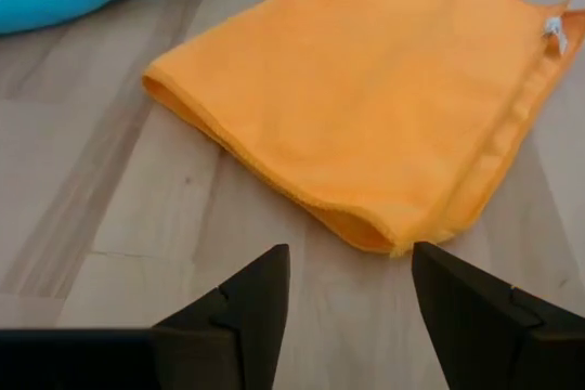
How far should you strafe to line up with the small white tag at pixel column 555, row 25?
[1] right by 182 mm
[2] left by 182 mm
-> [1] right by 182 mm
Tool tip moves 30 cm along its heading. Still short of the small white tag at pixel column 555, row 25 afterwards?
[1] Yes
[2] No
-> [2] No
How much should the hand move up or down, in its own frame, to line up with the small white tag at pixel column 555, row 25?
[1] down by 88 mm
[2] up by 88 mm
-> [2] up by 88 mm
